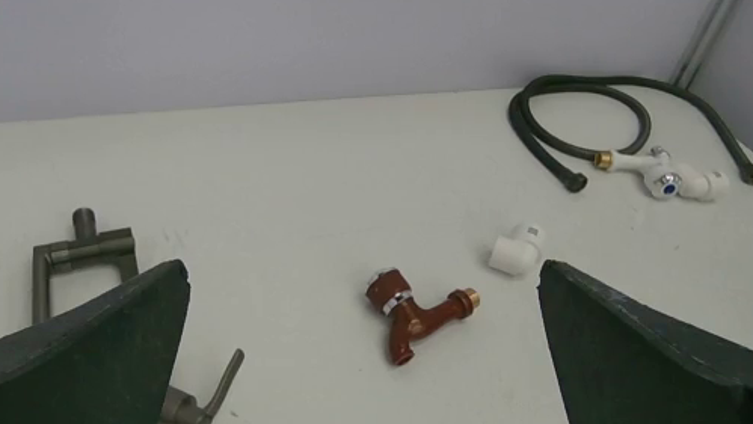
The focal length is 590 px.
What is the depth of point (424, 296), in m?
0.57
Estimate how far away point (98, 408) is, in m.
0.10
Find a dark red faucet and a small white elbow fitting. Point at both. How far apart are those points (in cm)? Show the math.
Dark red faucet: pixel (390, 293), depth: about 52.4 cm
Small white elbow fitting: pixel (518, 252), depth: about 59.0 cm
Offset in the image plane: about 13.4 cm
Depth offset = 59.0 - 52.4 = 6.6 cm
Distance = sqrt(offset in the image plane^2 + depth offset^2) = sqrt(13.4^2 + 6.6^2) = 14.9 cm
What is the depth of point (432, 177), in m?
0.71
